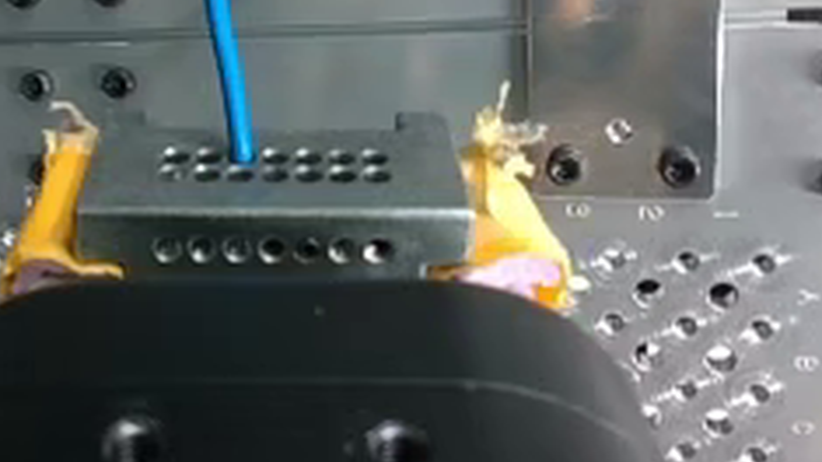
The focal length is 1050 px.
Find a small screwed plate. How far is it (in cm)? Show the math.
Location: (624, 8)
Edges: (525, 11), (717, 17)
Size in the image = √((717 - 525)² + (17 - 11)²) = 192 px
Actual size ≈ 5.1 cm
Distance = focal length × actual size / size in the image = 1050 × 5.1 / 192 = 27.9 cm
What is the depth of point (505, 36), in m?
0.305
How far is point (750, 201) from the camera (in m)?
0.299
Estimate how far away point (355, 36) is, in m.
0.318
